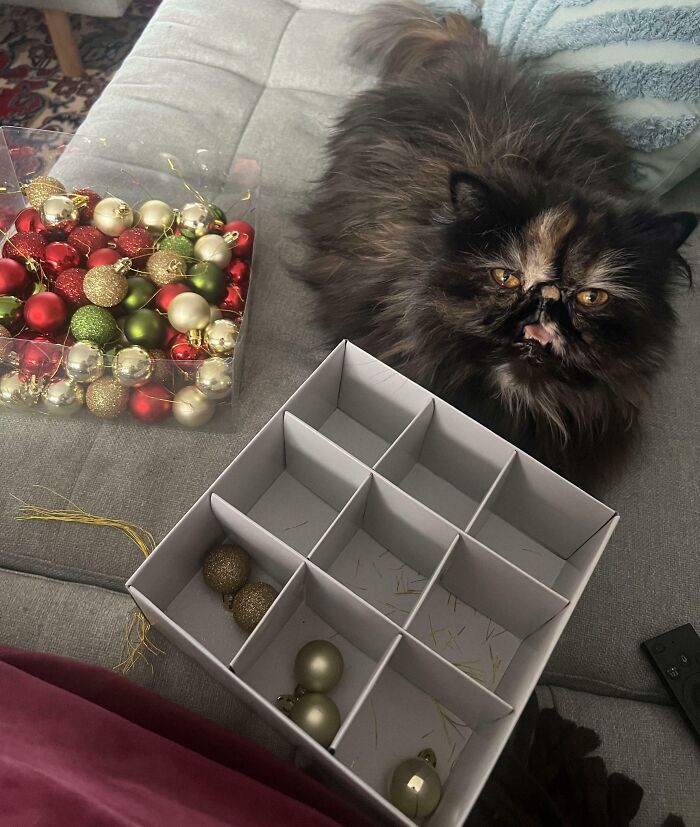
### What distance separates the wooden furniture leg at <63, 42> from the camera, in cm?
Maybe 105 cm.

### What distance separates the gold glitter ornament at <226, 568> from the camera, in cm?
Maybe 51 cm.

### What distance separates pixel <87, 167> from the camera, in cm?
Maybe 68 cm.

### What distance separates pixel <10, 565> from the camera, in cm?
Maybe 53 cm.

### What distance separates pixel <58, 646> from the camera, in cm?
Maybe 50 cm.

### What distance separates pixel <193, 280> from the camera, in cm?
Maybe 60 cm.

